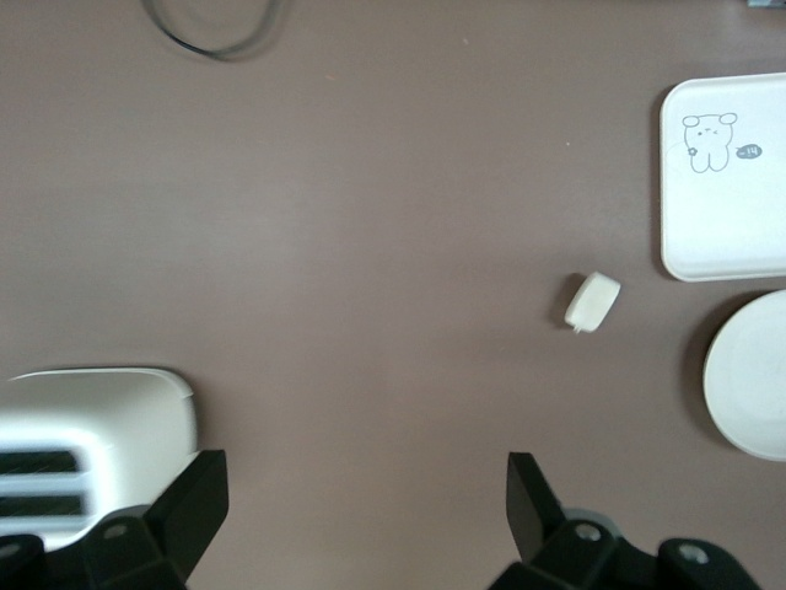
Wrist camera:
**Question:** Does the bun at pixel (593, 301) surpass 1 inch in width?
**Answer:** Yes

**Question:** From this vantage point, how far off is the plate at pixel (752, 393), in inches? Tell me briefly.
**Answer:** That's 22.2 inches.

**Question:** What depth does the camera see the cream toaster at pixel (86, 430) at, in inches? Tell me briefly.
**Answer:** Estimated at 16.2 inches.

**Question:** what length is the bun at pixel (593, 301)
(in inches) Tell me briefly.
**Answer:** Around 2.8 inches long.

